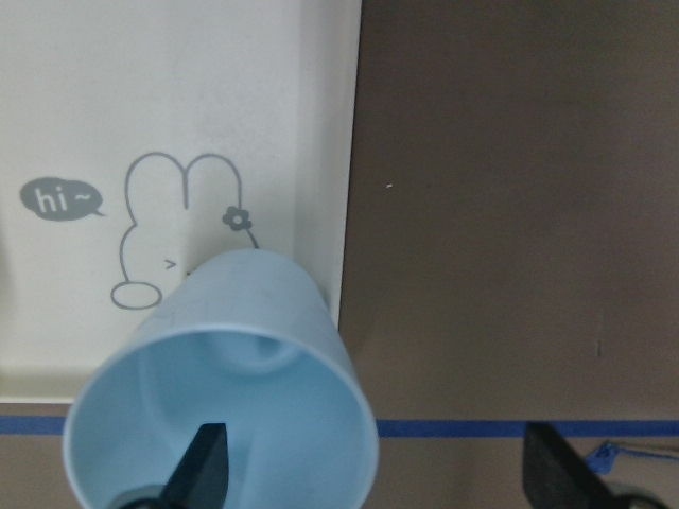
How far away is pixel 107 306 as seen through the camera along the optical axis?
0.641 ft

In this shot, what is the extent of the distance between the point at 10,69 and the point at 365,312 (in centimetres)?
15.4

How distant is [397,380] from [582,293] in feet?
0.29

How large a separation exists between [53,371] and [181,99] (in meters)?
0.12

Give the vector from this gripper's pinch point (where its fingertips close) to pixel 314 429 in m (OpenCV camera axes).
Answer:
(-0.022, 0.001, 0.005)

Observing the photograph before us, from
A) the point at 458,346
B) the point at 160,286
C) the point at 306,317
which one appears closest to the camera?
the point at 306,317

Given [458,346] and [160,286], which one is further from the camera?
[458,346]

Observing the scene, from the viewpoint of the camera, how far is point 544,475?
0.13 m

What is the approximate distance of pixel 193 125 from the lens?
17.4 centimetres

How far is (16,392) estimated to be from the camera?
20.1 centimetres

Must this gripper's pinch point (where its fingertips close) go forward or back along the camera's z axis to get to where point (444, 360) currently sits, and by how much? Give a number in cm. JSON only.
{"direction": "forward", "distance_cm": 5.7}

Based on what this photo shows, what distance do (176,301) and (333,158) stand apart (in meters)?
0.08

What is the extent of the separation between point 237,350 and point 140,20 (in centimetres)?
12.6

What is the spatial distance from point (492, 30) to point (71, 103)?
0.484 feet

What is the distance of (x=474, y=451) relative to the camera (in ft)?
0.78

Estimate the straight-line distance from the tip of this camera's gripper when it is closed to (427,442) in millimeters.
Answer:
83

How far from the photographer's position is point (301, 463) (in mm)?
156

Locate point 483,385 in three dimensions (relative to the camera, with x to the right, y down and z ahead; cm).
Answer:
(6.4, 5.9, 22.4)

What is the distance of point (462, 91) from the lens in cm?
17.8

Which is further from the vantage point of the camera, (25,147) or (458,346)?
(458,346)

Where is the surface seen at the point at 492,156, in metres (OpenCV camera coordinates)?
(0.057, -0.038, 0.187)

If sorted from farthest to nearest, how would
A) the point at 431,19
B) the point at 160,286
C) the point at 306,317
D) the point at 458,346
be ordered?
the point at 458,346 → the point at 160,286 → the point at 431,19 → the point at 306,317

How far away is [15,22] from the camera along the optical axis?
15.8 cm

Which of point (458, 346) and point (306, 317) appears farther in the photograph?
point (458, 346)

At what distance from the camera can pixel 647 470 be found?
25.0 centimetres

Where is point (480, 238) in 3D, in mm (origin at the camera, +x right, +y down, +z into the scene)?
(56, -7, 198)

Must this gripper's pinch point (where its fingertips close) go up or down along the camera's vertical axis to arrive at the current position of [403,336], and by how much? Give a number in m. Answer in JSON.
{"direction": "up", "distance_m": 0.023}
